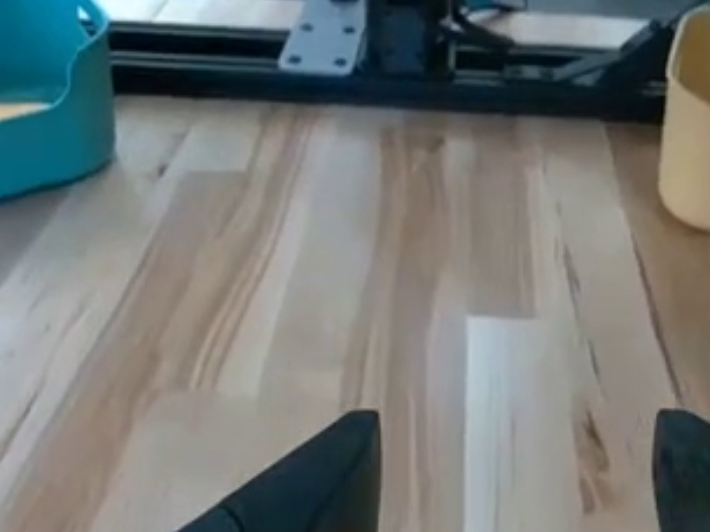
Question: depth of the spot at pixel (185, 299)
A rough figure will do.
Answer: 15 inches

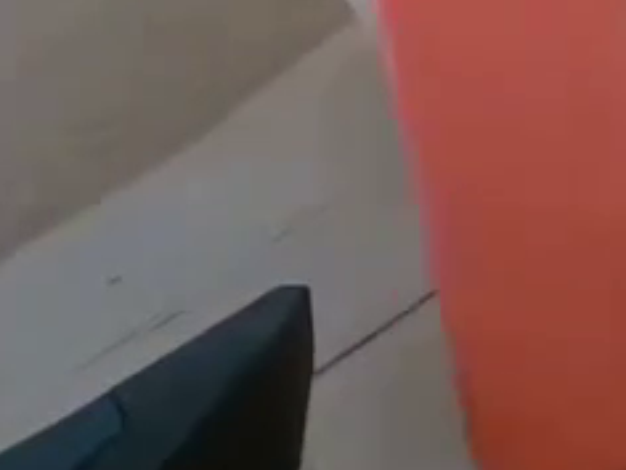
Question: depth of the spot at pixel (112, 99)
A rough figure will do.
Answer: 6 inches

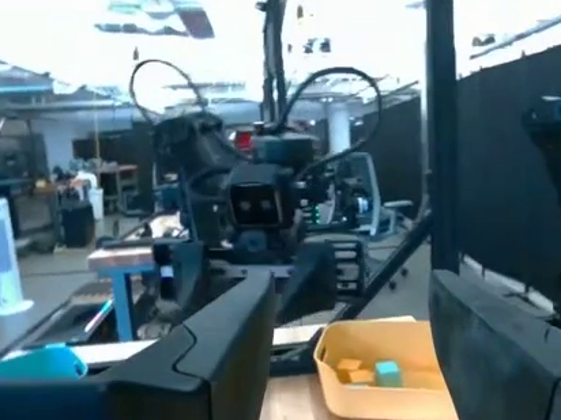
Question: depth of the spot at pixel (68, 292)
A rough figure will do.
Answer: 160 inches

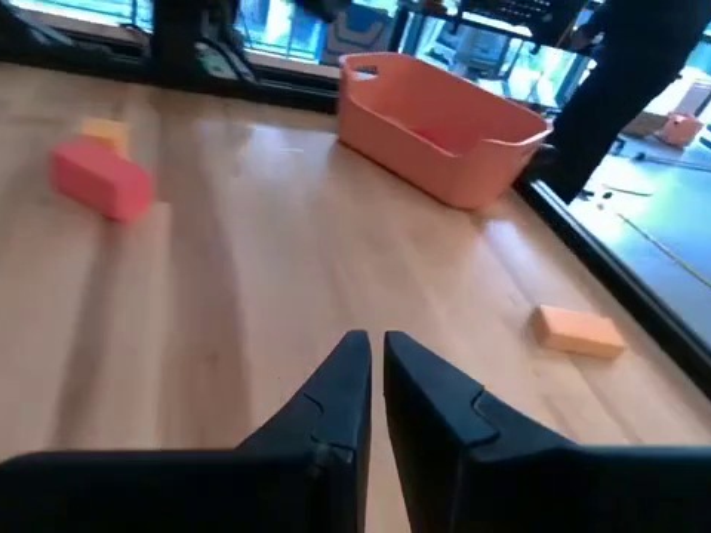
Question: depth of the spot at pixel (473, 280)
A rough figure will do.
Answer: 15 inches

